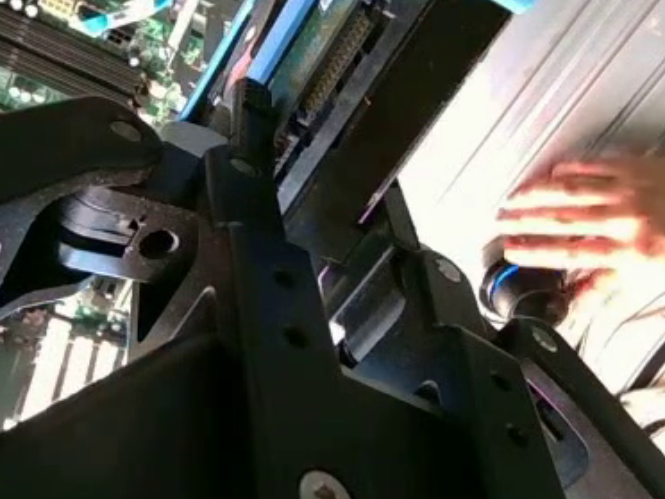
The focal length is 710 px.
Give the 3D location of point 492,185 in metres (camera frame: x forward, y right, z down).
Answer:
(0.533, 0.117, -0.048)

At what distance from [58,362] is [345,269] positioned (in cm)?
40.5

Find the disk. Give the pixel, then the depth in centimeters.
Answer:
(353, 22), 13.4 centimeters

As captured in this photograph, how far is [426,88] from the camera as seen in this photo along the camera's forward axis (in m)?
0.130

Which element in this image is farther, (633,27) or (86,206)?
(633,27)

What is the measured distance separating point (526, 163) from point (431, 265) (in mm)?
416

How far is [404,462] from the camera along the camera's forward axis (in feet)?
0.276

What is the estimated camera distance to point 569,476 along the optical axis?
107 millimetres

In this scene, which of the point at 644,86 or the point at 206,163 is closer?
the point at 206,163

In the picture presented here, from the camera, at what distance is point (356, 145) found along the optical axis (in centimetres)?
13.5

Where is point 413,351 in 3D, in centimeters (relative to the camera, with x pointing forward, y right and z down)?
(11.7, 1.3, 1.6)

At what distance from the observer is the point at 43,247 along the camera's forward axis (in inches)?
4.20

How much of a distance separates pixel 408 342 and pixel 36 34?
36.6 cm

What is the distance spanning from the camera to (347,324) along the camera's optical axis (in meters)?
0.143

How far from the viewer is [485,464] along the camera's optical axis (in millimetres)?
83

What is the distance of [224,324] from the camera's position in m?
0.086

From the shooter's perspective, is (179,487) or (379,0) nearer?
(179,487)

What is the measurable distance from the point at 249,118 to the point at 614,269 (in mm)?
438
